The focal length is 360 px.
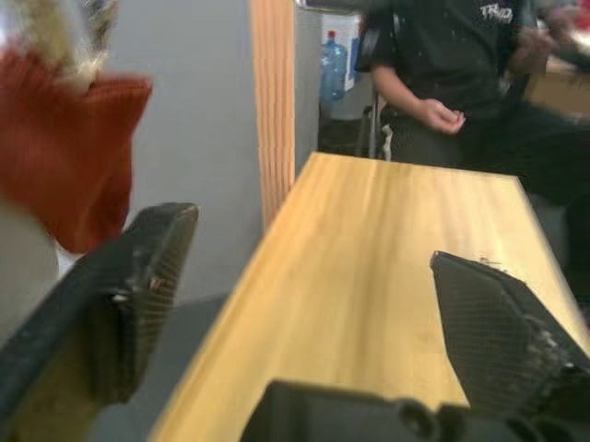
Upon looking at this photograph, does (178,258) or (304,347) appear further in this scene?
(304,347)

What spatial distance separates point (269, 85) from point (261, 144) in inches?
2.85

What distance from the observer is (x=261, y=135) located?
420mm

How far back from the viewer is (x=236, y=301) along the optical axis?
1.103 feet

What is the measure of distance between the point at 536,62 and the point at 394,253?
35.90 inches

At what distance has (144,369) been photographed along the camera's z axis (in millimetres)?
70

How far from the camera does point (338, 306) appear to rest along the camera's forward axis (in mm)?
318

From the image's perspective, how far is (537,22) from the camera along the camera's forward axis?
2.987 feet

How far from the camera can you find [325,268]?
359 mm

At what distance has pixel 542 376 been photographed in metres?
0.064

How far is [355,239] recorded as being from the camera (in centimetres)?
38.9

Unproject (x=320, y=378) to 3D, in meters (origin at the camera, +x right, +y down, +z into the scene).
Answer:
(0.019, 0.115, 0.265)

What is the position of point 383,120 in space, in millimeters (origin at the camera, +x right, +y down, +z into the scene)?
(259, -299, 1060)

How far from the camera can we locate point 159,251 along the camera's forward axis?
6.9 cm

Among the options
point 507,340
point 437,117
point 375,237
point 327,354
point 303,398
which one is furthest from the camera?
point 437,117

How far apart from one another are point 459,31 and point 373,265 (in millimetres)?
857

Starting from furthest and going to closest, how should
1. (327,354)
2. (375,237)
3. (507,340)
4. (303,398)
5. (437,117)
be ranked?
1. (437,117)
2. (375,237)
3. (327,354)
4. (507,340)
5. (303,398)

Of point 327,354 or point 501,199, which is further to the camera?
point 501,199

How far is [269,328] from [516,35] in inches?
40.82

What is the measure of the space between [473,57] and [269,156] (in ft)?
2.599

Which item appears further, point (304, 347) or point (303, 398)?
point (304, 347)

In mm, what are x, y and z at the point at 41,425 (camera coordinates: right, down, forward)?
(-38, 31, 54)

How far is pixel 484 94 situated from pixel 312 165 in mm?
711
